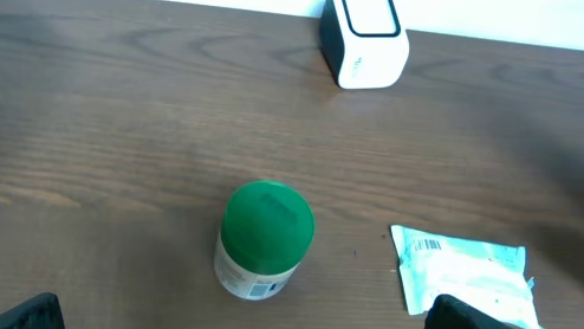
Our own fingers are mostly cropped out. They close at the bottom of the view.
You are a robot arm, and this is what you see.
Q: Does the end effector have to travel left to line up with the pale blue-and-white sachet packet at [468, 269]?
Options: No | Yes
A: No
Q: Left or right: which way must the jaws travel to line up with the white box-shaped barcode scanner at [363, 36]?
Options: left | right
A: right
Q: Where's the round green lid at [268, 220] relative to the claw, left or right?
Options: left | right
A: right
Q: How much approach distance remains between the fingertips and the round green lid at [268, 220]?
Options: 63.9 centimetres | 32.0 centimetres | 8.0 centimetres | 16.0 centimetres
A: 16.0 centimetres
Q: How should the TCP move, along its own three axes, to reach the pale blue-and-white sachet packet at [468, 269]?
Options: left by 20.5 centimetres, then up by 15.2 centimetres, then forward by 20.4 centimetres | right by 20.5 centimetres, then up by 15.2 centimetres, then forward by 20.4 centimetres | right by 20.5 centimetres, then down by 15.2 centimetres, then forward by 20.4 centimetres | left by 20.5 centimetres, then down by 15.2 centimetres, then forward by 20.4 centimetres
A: right by 20.5 centimetres, then down by 15.2 centimetres, then forward by 20.4 centimetres
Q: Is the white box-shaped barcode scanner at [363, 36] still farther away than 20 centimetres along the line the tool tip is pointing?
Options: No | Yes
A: Yes
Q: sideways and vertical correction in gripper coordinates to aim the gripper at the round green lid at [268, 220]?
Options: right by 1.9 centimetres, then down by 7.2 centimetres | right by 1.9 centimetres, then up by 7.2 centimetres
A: right by 1.9 centimetres, then down by 7.2 centimetres
